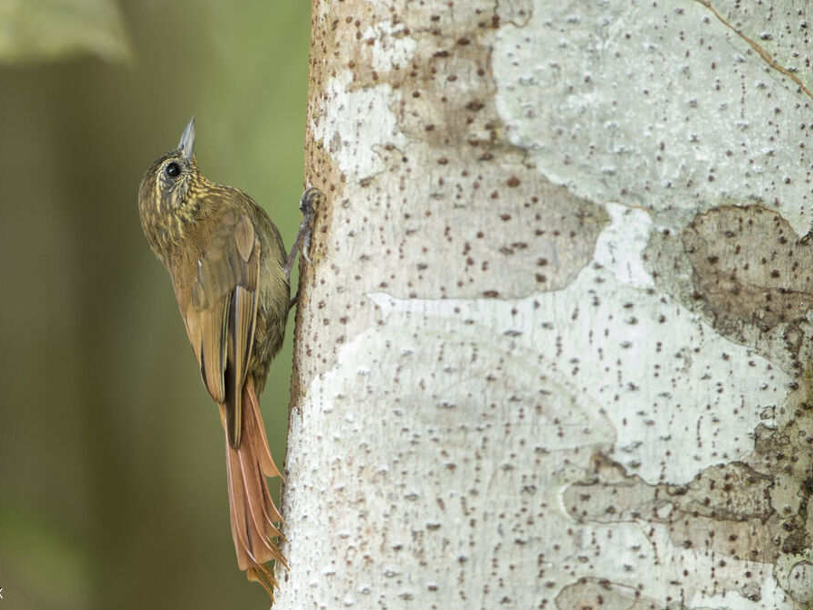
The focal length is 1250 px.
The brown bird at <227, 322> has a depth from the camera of 0.349m.
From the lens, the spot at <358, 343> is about 0.261m away.
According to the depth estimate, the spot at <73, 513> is 0.498m from the camera.
